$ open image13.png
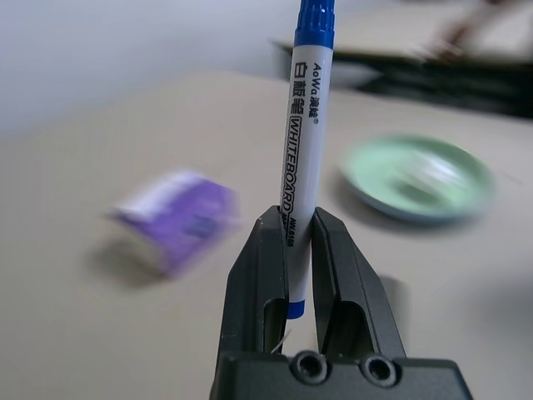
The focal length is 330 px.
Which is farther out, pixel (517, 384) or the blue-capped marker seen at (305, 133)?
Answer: Pixel (517, 384) lies farther out.
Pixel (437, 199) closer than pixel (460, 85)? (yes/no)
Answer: yes
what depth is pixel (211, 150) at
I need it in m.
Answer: Roughly 0.618 m.
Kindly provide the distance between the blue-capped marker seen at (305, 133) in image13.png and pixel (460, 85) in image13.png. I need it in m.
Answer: That's roughly 1.181 m.
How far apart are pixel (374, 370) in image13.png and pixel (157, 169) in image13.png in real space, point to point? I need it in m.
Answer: Close to 0.563 m.
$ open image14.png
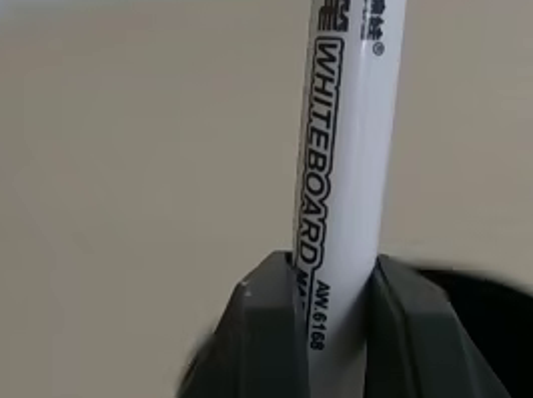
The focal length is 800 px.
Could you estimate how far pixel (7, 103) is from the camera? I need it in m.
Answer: 0.679 m.
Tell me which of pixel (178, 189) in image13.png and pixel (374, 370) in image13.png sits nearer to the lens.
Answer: That would be pixel (374, 370) in image13.png.
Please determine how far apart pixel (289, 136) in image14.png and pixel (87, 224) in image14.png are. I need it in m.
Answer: Just about 0.156 m.
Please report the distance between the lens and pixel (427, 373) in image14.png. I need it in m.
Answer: Roughly 0.097 m from the viewpoint.
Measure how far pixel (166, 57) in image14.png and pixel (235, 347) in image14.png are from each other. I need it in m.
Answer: Roughly 0.657 m.
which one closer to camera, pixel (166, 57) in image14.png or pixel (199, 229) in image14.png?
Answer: Should be pixel (199, 229) in image14.png.
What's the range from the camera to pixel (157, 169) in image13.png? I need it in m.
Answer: Around 0.576 m.
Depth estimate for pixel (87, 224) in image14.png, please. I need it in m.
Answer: That's 0.473 m.
